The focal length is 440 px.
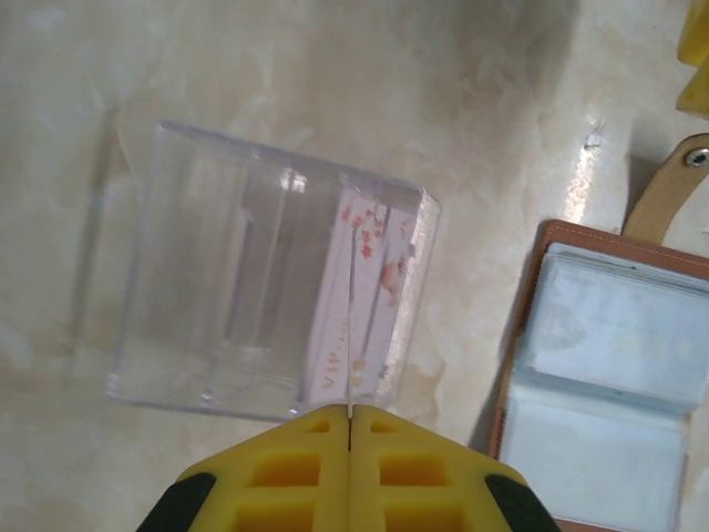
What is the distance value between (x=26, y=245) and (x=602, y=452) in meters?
0.305

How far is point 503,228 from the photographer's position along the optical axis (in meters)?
0.220

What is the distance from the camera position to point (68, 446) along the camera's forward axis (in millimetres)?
220

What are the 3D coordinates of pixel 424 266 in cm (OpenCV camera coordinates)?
(3.9, -0.2, 21.9)

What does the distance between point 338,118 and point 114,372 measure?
0.169 m

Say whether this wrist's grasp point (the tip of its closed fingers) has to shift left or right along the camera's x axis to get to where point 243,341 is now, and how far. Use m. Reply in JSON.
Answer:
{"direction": "left", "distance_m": 0.053}

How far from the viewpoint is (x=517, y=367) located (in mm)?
221

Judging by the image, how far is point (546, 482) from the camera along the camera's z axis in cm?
21.7

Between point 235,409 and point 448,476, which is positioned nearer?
point 448,476

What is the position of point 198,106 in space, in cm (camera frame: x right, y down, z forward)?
(-7.2, -7.8, 20.9)

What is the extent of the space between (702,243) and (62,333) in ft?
1.086

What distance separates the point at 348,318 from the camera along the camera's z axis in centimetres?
21.6

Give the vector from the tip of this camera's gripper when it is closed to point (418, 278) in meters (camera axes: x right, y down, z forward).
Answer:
(0.035, -0.030, 0.126)

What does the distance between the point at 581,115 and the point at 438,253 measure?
99 mm

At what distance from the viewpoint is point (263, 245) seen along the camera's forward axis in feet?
0.707

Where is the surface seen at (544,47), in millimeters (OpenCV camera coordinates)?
(97, -110, 213)

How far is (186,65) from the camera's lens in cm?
20.7

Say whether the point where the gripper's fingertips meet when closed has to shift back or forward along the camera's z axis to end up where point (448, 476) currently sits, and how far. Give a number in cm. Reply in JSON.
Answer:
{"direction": "back", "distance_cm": 2.7}

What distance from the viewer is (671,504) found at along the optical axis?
22.0 centimetres

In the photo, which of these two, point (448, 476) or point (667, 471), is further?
point (667, 471)

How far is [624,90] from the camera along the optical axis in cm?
21.6

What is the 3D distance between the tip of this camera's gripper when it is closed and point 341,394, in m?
0.128

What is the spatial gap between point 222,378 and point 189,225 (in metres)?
0.078

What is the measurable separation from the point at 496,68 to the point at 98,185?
0.203m

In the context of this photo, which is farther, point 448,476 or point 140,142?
point 140,142
